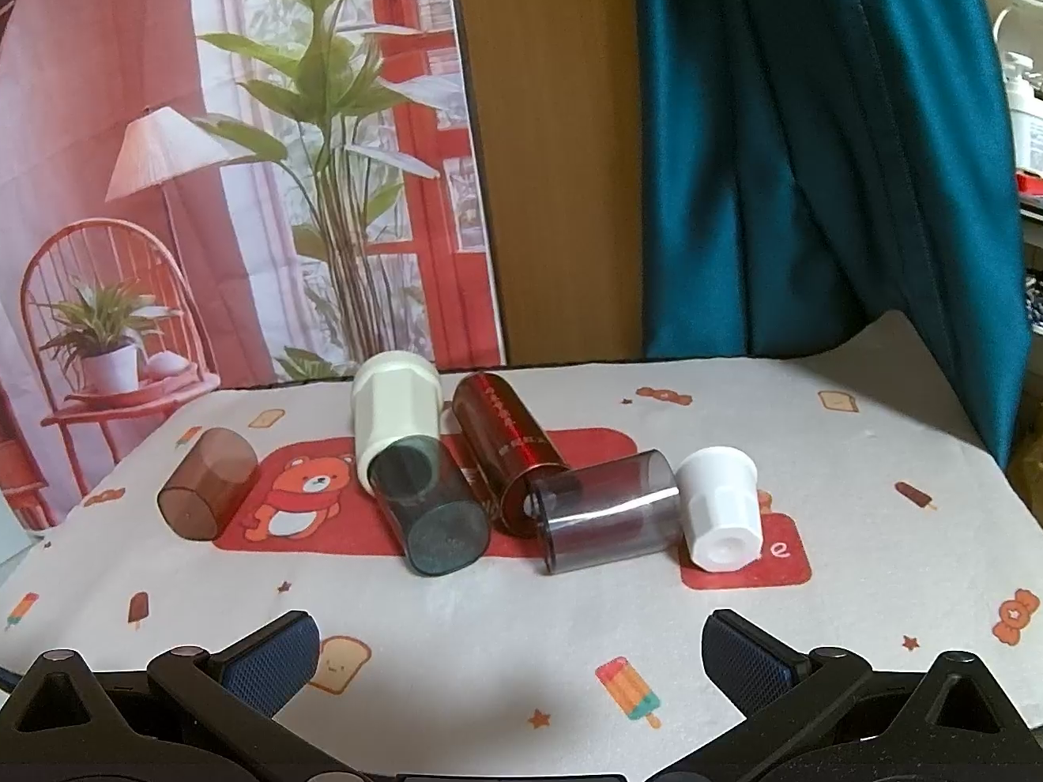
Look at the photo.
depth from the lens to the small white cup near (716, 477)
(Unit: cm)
It's roughly 37.2 cm from the lens.

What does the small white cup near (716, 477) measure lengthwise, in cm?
Roughly 8.4 cm at its longest.

